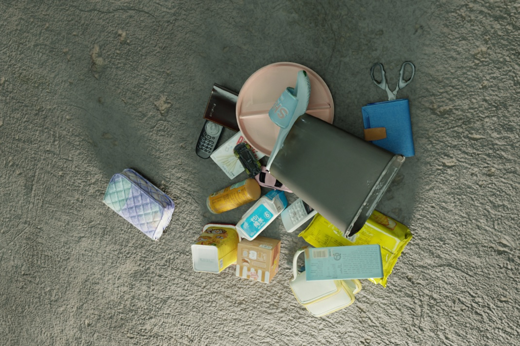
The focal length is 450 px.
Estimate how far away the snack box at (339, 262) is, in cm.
102.3
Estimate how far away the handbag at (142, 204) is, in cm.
125.8
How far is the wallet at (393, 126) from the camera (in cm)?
101.4
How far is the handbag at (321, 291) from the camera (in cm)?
111.2
